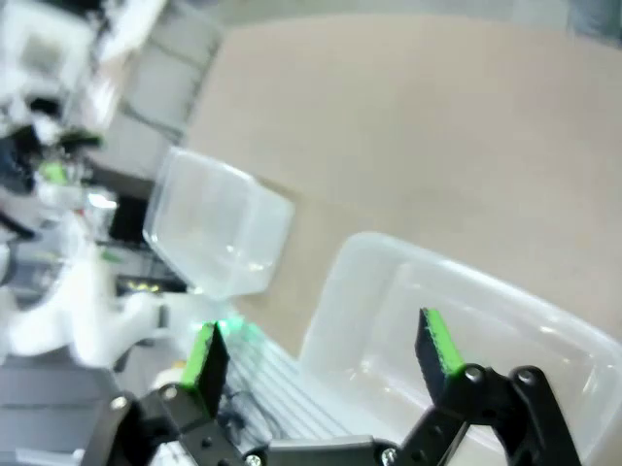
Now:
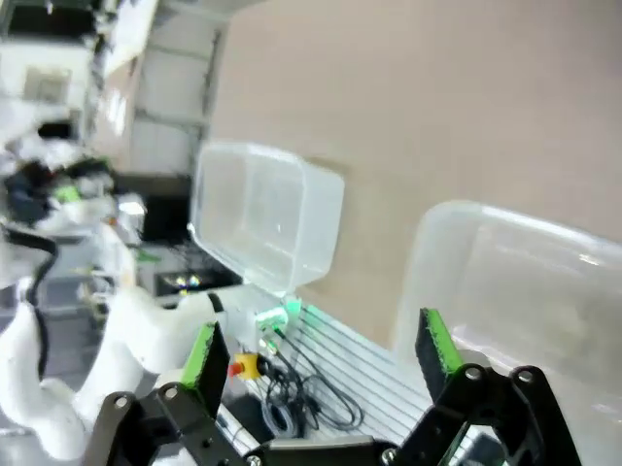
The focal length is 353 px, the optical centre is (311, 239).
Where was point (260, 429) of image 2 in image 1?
hidden
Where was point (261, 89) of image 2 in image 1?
[236, 108]
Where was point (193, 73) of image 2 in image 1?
[184, 79]
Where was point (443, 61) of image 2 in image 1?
[398, 108]
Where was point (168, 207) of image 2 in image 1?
[134, 205]
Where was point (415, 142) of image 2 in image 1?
[359, 178]
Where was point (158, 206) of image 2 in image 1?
[125, 202]
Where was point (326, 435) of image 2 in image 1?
hidden
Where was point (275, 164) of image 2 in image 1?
[234, 180]
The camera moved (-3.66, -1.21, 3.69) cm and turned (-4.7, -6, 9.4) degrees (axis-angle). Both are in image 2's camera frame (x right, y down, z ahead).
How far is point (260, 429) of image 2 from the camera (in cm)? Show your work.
Match in image 1: hidden, so can't triangulate
Estimated depth ≈ 90.7 cm
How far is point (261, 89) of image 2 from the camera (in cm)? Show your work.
Match in image 1: (236, 108)
Lens distortion: too large to triangulate
Estimated depth ≈ 68.2 cm
